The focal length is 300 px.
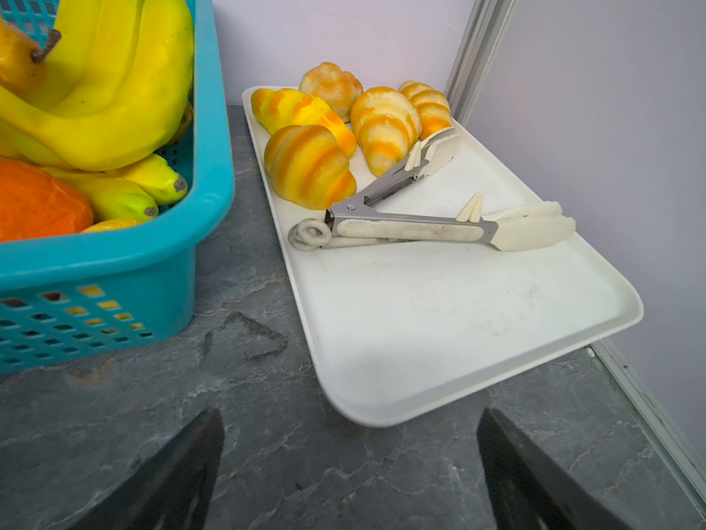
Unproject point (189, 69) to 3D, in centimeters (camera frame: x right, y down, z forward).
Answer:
(-12.1, -13.5, 21.5)

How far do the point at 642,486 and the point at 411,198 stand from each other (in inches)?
9.12

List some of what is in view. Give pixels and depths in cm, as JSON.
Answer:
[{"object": "white tray", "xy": [450, 330], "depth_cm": 20.6}]

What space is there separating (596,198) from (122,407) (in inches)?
15.63

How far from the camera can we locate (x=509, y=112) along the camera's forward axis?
1.229 feet

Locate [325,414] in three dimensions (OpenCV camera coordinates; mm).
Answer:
(-15, 75, 164)

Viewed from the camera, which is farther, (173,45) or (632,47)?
(632,47)

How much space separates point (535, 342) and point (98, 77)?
34.2 centimetres

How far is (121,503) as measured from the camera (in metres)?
0.059

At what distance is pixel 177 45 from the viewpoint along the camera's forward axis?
8.11 inches

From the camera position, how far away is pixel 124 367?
6.33 inches

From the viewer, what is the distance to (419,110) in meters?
0.361

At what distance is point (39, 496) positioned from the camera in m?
0.127

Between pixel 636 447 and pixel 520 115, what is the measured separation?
1.073 ft

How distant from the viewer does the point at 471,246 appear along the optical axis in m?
0.258

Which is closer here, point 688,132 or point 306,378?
point 306,378

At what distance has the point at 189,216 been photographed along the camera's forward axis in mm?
93

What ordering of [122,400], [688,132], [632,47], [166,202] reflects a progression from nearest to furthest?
[122,400] → [166,202] → [688,132] → [632,47]
